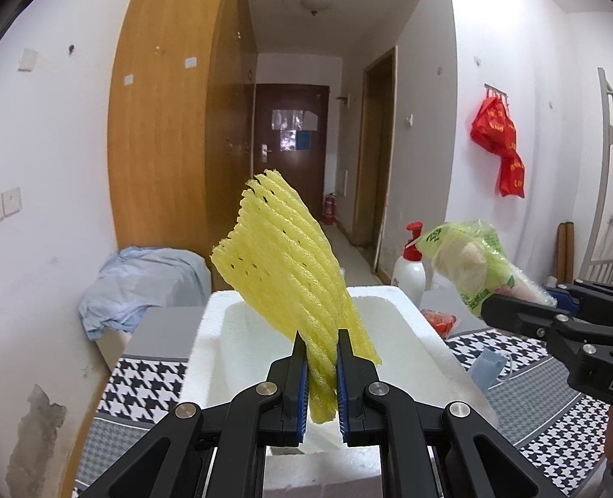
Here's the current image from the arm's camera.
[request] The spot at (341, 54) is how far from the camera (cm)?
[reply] 300.4
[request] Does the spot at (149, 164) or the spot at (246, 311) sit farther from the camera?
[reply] spot at (149, 164)
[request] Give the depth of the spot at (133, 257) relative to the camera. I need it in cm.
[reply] 120.9
